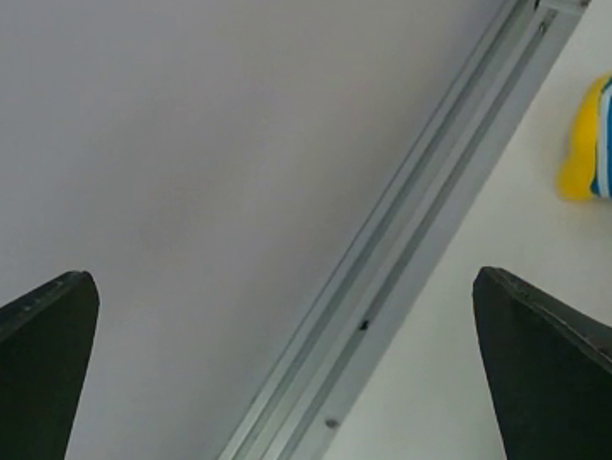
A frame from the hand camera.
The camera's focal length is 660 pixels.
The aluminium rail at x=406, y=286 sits 20 inches from the camera.
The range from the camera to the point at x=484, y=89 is 22 inches.
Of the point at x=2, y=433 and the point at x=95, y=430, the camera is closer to the point at x=2, y=433.
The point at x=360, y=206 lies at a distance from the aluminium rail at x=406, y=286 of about 3 inches.
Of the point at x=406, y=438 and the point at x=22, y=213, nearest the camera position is the point at x=22, y=213.
